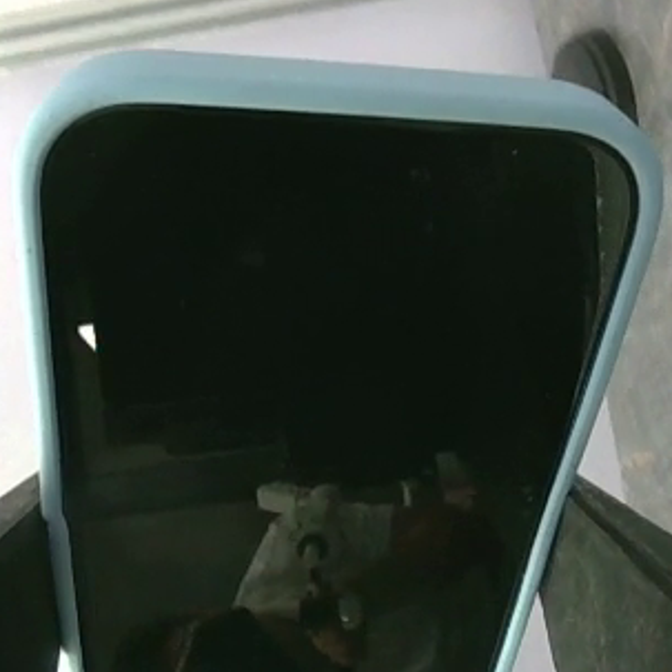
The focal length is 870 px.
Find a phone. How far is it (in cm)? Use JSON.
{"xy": [333, 291], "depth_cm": 10.2}
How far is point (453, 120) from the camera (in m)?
0.09
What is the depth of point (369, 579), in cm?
12.9
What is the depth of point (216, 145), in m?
0.09
